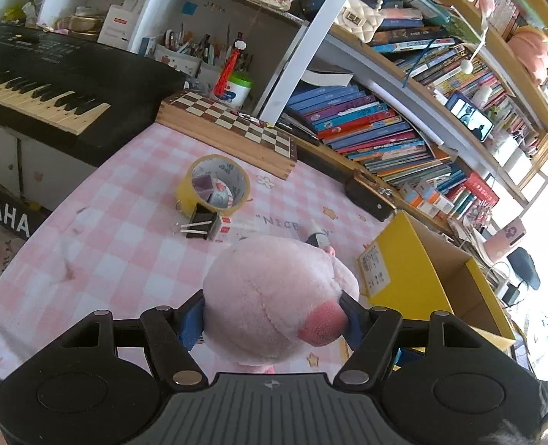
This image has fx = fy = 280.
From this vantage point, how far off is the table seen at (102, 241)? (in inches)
10.3 in
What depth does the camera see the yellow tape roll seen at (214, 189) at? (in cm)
35.2 cm
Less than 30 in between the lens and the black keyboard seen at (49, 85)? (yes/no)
yes
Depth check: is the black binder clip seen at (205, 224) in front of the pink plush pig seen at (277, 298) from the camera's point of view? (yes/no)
no
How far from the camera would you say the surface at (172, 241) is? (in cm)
31.3 cm
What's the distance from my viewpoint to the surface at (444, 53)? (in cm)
57.9 cm
